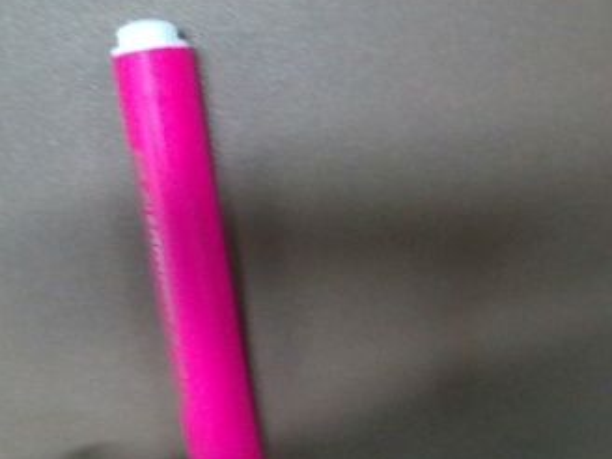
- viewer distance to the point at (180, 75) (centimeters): 13.6
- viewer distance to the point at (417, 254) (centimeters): 15.1
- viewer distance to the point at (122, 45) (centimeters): 13.6
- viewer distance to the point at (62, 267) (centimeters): 15.0
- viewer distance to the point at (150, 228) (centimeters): 14.1
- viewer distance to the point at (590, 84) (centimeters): 14.5
